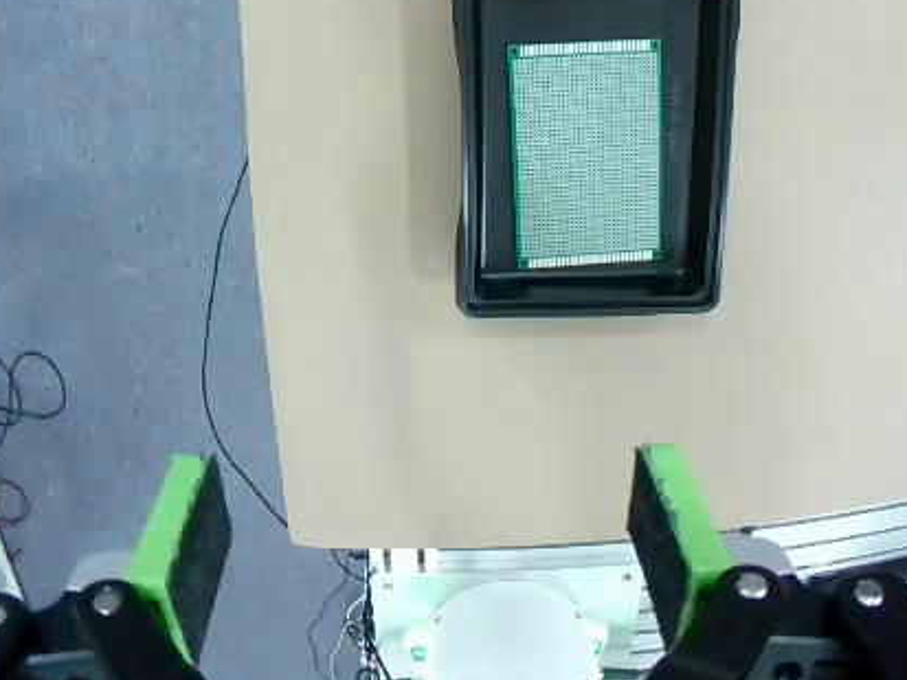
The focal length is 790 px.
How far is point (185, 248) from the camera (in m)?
1.326
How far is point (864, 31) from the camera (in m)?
0.386
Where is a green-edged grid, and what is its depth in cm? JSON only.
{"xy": [587, 99], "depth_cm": 39.8}
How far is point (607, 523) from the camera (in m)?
0.471
